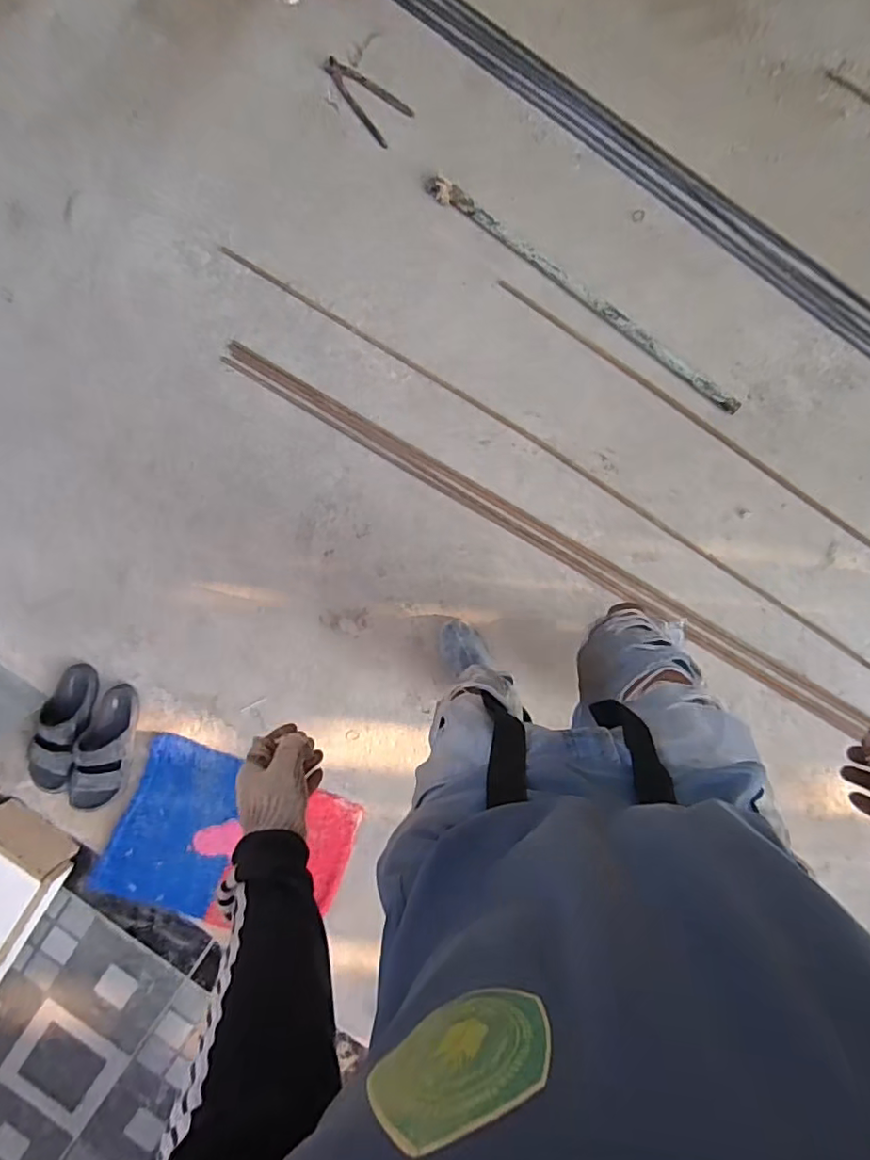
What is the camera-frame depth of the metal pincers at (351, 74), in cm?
140.2
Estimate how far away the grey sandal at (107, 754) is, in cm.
154.0
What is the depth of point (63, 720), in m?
1.50
